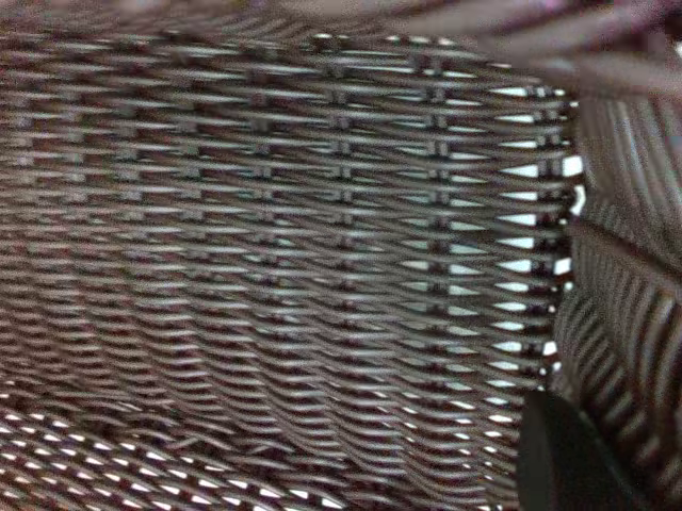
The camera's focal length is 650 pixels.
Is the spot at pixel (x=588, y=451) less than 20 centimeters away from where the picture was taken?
Yep.

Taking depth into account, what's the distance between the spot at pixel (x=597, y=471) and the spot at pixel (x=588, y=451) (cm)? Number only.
0.5

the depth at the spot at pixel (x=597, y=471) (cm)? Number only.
9.5

